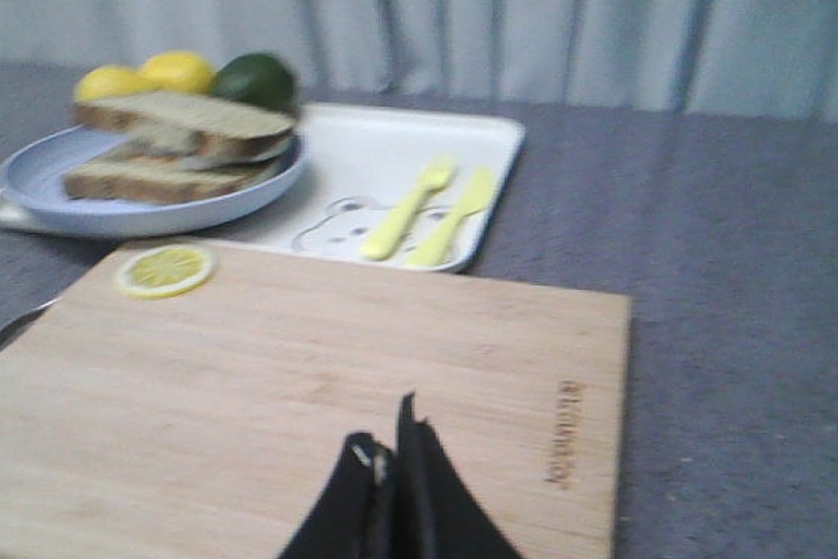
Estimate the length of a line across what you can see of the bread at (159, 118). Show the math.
Physical size ≈ 15.2 cm
Opposite edges: (81, 100), (285, 147)
Apparent size = sqrt((285 - 81)^2 + (147 - 100)^2) = 209 px
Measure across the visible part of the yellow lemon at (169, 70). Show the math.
Physical size ≈ 6.6 cm
Opposite edges: (140, 68), (213, 74)
Apparent size = sqrt((213 - 140)^2 + (74 - 68)^2) = 73 px
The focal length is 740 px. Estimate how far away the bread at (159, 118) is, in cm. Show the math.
Depth = focal length * physical size / apparent size = 740 * 15.2 / 209 = 53.8 cm
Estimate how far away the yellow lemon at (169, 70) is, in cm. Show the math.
Depth = focal length * physical size / apparent size = 740 * 6.6 / 73 = 66.9 cm
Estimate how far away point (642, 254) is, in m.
0.496
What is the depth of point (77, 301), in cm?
44.1
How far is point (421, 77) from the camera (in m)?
0.774
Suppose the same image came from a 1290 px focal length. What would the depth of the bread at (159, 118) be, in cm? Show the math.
Depth = focal length * physical size / apparent size = 1290 * 15.2 / 209 = 93.8 cm
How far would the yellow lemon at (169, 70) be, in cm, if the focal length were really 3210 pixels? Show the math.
Depth = focal length * physical size / apparent size = 3210 * 6.6 / 73 = 290.2 cm
